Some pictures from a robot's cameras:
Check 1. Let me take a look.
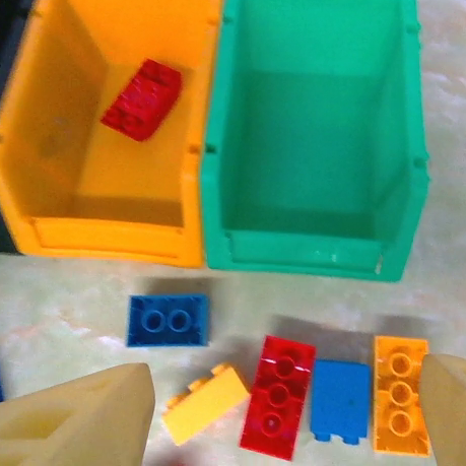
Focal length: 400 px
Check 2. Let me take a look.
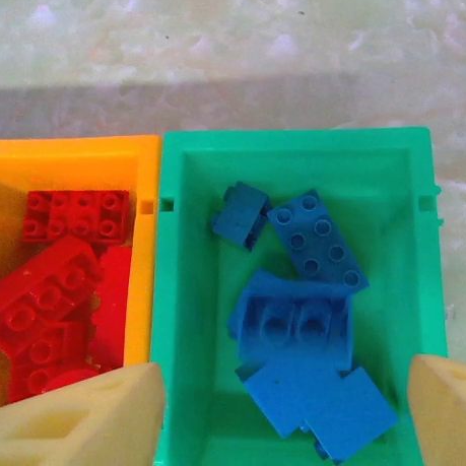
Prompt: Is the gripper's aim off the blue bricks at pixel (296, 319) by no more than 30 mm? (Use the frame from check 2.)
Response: No.

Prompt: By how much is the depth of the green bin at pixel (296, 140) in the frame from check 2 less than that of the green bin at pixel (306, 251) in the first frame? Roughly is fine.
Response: 61 mm.

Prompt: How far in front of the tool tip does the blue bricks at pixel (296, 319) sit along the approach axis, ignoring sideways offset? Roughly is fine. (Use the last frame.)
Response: Approximately 92 mm.

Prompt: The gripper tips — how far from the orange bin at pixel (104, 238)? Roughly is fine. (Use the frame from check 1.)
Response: Approximately 188 mm.

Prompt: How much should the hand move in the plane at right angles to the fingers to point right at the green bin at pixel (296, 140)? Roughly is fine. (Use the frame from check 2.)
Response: 6 mm to the right, 32 mm up.

